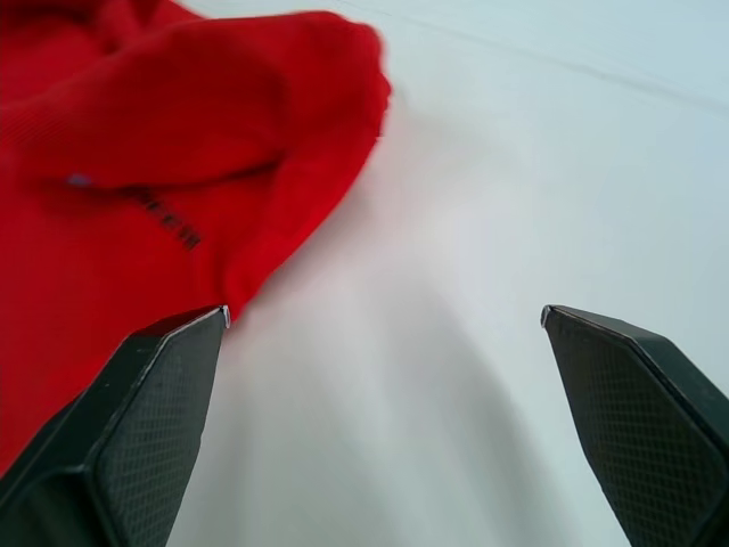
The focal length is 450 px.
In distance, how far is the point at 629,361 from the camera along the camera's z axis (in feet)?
0.228

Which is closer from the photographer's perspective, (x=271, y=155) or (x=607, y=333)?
(x=607, y=333)

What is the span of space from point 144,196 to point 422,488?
0.488ft

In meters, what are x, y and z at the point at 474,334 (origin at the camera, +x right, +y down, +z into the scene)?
(0.035, 0.021, 0.144)

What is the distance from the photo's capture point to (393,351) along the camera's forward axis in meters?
0.145

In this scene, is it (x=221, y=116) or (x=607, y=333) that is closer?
(x=607, y=333)

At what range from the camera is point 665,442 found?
0.062 metres

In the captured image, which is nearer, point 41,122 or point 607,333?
point 607,333

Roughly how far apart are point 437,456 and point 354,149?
10.4 centimetres

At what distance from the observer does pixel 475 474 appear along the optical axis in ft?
0.404

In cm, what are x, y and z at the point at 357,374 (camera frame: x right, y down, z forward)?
(-0.2, 3.3, 14.2)

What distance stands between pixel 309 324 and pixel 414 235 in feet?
0.164

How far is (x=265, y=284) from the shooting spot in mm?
157

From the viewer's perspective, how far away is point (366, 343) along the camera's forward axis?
0.147 m

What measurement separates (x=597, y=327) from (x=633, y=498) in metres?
0.028

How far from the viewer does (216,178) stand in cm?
17.4

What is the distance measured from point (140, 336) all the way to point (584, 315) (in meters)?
0.083

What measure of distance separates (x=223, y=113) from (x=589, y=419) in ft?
0.453

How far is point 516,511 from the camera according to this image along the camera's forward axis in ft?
0.381

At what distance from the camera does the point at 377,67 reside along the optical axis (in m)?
0.146

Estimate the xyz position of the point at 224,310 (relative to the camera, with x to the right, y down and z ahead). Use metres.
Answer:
(-0.033, 0.010, 0.105)
